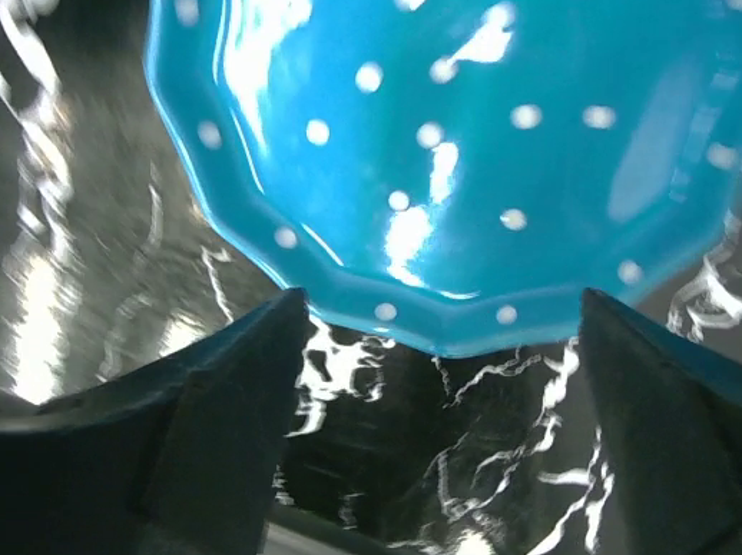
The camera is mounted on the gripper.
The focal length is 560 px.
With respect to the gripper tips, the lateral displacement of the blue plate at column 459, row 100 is 0.6 cm right.
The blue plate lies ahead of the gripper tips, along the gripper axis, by 7.2 cm.
